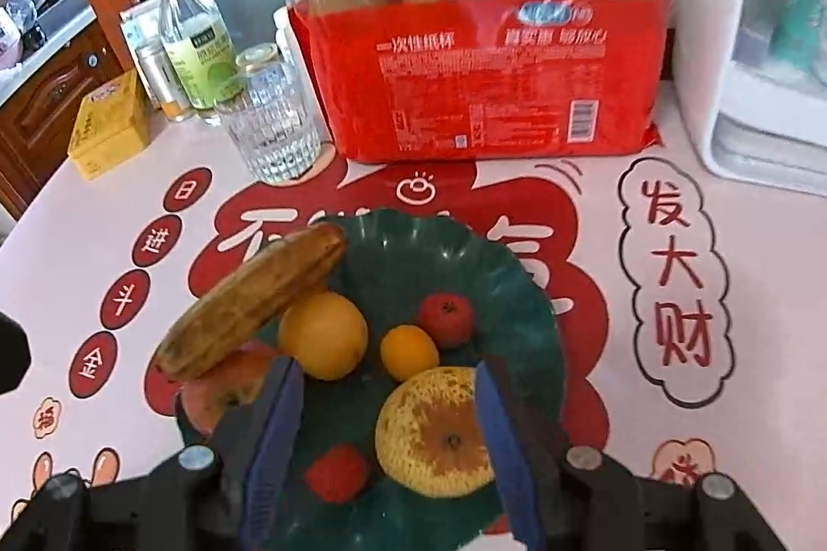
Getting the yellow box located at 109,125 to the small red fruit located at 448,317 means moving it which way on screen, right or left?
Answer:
right
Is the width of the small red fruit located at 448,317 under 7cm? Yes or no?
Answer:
yes
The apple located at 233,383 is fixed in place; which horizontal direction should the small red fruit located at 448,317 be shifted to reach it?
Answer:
left
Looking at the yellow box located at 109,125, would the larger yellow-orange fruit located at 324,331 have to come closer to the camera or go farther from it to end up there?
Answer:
farther
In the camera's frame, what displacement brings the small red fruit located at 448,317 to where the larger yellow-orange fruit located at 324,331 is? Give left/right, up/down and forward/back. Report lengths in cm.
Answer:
left by 7.1cm, down by 0.6cm, back by 1.4cm
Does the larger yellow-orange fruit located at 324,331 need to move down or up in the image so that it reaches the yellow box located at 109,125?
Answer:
up
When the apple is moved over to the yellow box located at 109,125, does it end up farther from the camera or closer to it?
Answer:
farther
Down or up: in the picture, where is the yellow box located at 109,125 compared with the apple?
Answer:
up
